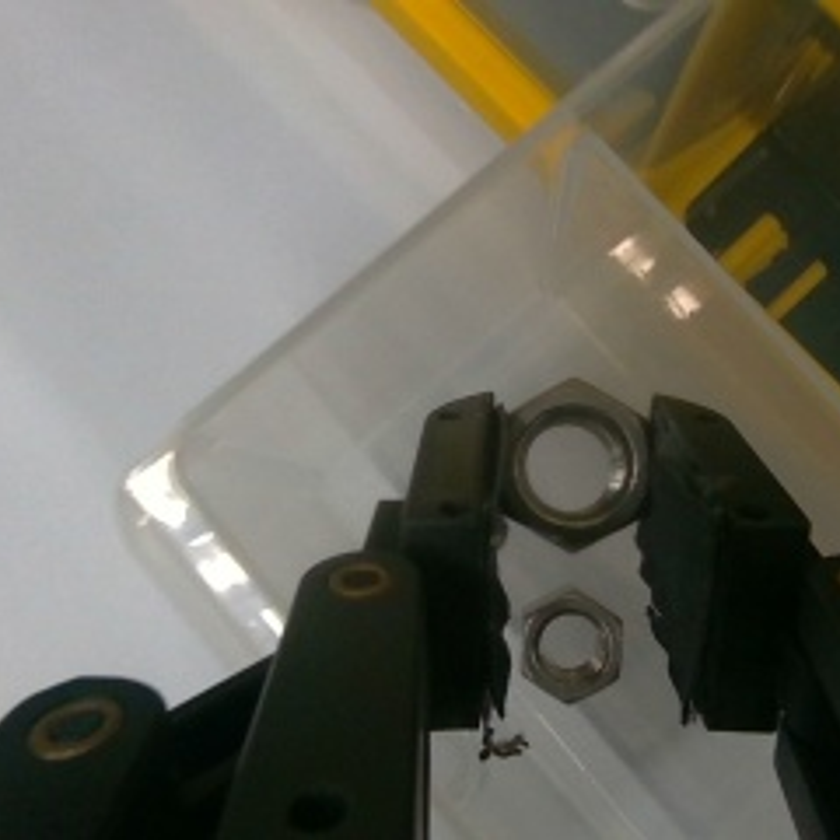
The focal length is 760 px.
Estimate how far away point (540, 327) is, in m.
0.198
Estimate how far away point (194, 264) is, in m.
0.199
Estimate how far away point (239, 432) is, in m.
0.094
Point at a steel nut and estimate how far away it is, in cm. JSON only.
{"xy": [572, 680], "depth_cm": 15.1}
